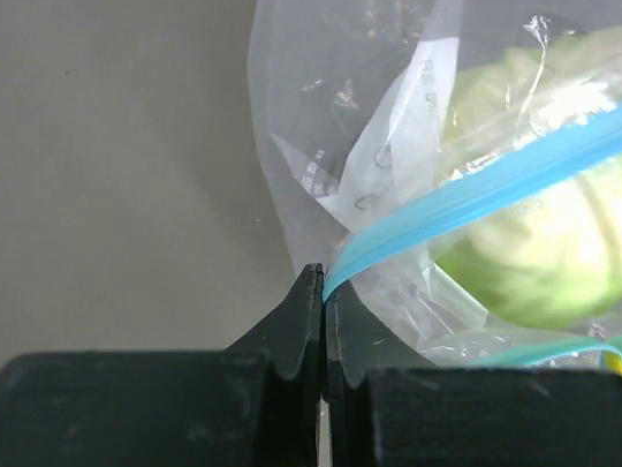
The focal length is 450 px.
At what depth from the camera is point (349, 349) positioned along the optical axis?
83mm

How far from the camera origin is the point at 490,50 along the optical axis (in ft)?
0.913

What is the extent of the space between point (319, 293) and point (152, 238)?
0.669 feet

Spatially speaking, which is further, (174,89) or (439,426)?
(174,89)

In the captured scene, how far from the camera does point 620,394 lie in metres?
0.033

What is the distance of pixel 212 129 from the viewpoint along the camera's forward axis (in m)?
0.288

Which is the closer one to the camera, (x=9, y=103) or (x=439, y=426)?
(x=439, y=426)

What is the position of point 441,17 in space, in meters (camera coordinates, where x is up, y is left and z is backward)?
(0.137, -0.083, -0.279)

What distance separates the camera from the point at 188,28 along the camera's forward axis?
0.934 ft

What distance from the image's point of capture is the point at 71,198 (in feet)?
0.962

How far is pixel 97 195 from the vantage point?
0.293 meters

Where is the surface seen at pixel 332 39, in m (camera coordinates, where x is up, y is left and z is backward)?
(0.123, -0.014, -0.281)

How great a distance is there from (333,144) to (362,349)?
0.700 ft

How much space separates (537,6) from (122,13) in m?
0.266

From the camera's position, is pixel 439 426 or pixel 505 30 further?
pixel 505 30

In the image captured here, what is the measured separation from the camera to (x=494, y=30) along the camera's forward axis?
27.8 cm

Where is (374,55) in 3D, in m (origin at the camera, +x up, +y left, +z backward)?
(0.112, -0.040, -0.279)

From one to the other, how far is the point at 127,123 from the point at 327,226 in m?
0.145

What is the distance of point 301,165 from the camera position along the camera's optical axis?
0.932ft

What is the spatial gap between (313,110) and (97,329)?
200 mm

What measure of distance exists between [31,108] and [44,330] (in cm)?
14.4
